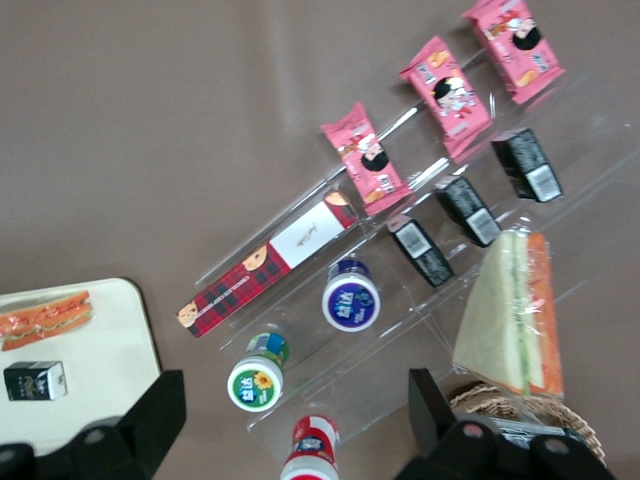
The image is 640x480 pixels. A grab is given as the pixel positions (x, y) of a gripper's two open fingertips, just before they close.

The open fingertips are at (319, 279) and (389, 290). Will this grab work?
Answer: Yes

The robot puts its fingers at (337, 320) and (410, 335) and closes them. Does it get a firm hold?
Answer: No

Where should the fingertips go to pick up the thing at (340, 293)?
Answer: [[316, 288], [389, 303]]

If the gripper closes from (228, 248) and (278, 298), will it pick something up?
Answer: Yes

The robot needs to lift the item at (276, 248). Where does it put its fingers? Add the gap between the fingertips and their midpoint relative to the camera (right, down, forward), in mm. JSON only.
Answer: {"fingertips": [[251, 240], [285, 282]], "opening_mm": 65, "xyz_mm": [-66, 25, 457]}

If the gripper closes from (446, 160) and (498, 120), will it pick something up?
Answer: No

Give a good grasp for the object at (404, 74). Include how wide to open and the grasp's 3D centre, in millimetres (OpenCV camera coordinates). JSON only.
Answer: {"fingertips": [[409, 111], [474, 83]], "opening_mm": 81, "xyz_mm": [139, -170, 455]}

